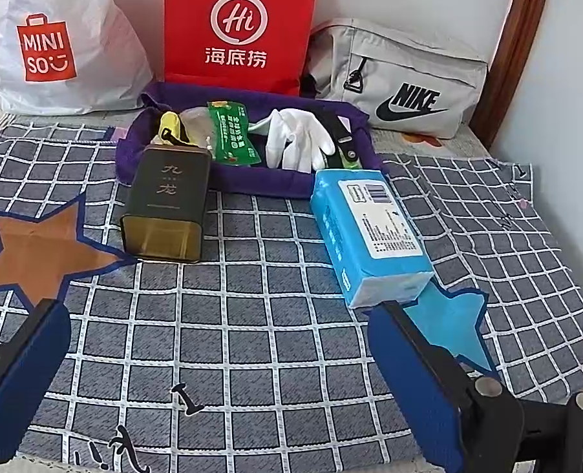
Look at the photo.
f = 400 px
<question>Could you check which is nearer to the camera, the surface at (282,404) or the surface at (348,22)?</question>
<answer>The surface at (282,404)</answer>
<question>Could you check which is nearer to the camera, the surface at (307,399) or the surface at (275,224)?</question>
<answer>The surface at (307,399)</answer>
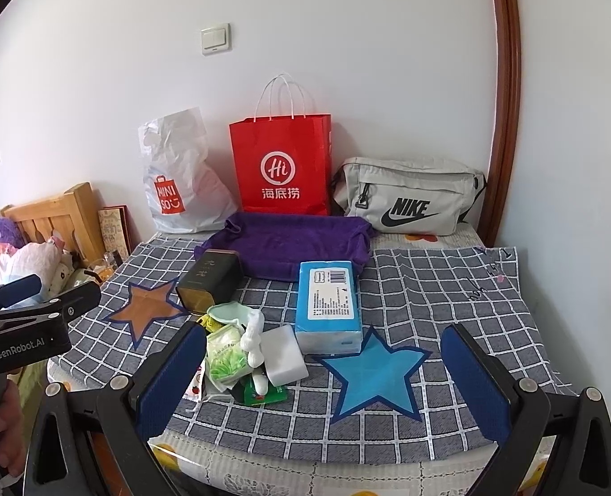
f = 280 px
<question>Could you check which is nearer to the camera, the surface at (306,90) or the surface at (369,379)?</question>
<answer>The surface at (369,379)</answer>
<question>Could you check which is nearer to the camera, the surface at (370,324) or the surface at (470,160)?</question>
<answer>The surface at (370,324)</answer>
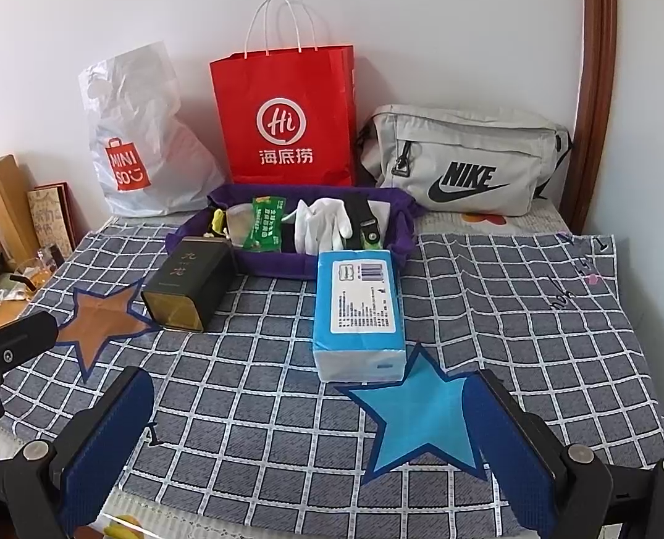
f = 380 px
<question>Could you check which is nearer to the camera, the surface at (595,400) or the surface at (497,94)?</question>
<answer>The surface at (595,400)</answer>
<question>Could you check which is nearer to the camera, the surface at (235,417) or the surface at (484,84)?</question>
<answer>The surface at (235,417)</answer>
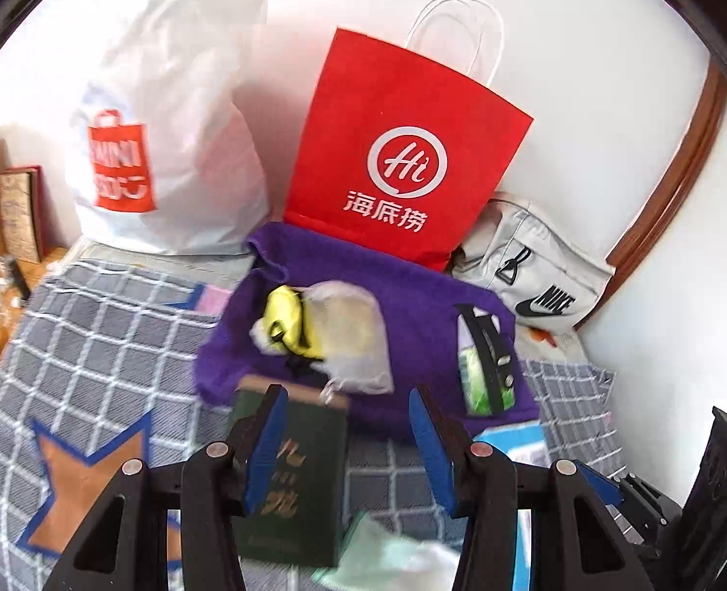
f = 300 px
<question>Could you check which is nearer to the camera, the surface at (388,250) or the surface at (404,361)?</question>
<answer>The surface at (404,361)</answer>
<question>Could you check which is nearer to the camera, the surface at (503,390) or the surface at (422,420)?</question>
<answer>The surface at (422,420)</answer>
